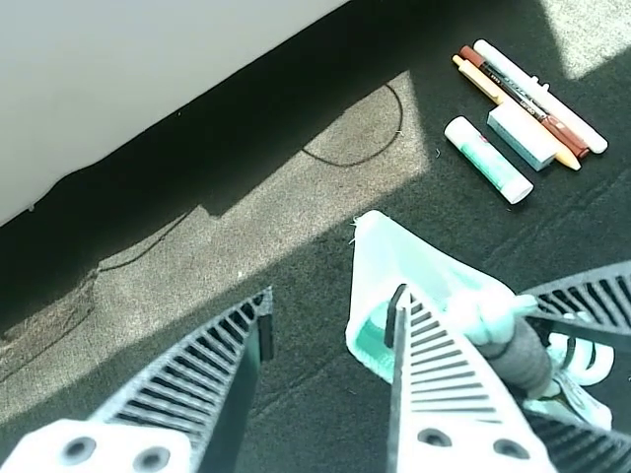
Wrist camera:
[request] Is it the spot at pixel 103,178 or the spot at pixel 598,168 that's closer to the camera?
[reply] the spot at pixel 598,168
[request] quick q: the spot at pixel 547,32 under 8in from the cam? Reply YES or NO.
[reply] NO
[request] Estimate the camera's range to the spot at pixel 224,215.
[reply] 14.8in
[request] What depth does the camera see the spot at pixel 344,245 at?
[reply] 13.6in
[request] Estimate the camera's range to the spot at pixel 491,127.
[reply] 13.7in
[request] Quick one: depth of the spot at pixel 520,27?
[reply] 14.4in
